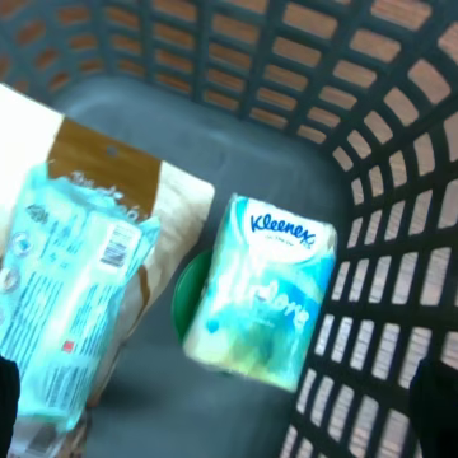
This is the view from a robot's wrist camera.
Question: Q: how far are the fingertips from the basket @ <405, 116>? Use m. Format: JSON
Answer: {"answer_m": 0.182}

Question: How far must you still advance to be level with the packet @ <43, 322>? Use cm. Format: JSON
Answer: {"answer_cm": 9.6}

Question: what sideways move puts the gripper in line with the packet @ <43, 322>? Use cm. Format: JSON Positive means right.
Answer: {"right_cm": -8.4}

